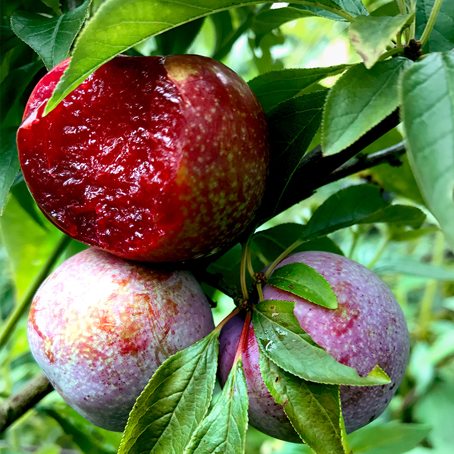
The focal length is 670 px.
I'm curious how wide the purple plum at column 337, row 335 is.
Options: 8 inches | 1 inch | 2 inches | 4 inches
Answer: 2 inches
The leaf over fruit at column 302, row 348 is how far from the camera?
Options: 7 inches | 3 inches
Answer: 7 inches
